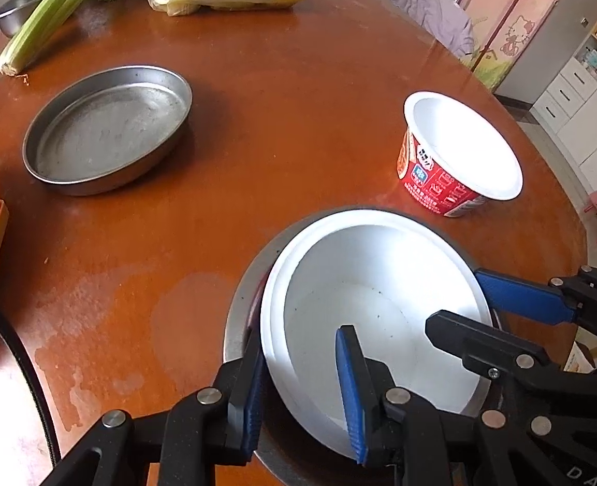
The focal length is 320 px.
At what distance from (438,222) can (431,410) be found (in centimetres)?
18.4

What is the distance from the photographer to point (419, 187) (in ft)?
0.716

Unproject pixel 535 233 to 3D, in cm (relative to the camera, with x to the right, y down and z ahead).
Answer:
(23.8, -1.1, 25.5)

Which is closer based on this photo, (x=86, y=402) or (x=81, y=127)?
(x=86, y=402)

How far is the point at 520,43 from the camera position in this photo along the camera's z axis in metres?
1.451

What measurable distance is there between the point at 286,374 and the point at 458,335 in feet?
0.232

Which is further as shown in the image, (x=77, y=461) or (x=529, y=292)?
(x=529, y=292)

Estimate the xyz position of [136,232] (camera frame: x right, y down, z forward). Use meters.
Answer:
(-0.097, -0.007, 0.173)

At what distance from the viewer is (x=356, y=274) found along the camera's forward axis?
0.513 feet

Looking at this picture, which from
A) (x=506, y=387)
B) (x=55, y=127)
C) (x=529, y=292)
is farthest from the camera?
(x=55, y=127)

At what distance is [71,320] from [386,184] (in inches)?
9.09

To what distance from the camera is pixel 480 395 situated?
11.3 cm

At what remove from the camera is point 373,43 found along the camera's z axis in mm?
372

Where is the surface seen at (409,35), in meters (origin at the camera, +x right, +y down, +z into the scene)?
(0.186, -0.358, 0.436)

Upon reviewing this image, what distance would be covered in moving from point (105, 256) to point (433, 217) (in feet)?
0.743

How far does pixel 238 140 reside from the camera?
22.5 centimetres

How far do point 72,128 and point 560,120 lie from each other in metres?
3.298

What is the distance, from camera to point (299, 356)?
13.2 centimetres

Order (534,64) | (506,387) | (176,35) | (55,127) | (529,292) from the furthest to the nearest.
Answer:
1. (534,64)
2. (176,35)
3. (55,127)
4. (529,292)
5. (506,387)

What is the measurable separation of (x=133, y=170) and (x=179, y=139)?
0.044m

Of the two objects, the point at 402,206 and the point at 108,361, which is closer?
the point at 108,361

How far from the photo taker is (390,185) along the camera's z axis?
234mm

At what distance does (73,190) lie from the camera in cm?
16.0
